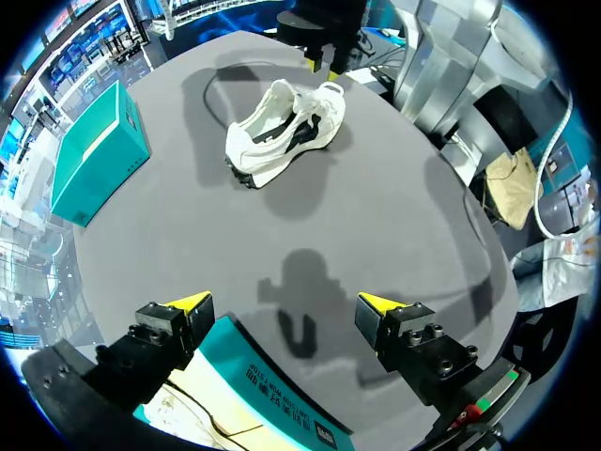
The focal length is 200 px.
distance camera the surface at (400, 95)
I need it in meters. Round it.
0.65 meters
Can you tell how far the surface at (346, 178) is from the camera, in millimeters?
365 millimeters
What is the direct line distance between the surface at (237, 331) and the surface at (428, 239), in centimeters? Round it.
39 centimeters
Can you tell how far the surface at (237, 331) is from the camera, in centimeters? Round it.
28 centimeters
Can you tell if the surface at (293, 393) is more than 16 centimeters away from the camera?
yes
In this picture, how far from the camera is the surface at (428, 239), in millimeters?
335 millimeters
